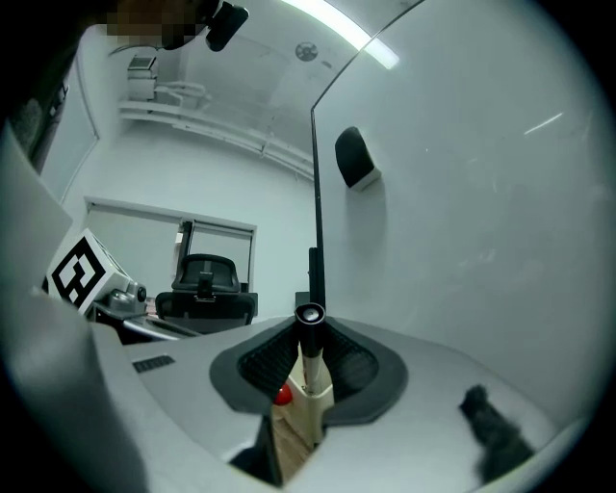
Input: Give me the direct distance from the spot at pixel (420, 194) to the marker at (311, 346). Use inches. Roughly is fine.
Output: 7
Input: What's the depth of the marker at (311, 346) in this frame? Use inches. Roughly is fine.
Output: 4
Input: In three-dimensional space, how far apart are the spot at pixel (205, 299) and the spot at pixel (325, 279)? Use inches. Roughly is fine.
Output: 25
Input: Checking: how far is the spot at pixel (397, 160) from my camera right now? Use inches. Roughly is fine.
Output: 6
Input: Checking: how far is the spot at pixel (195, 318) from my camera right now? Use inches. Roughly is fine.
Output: 23
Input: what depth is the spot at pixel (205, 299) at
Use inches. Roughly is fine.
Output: 22
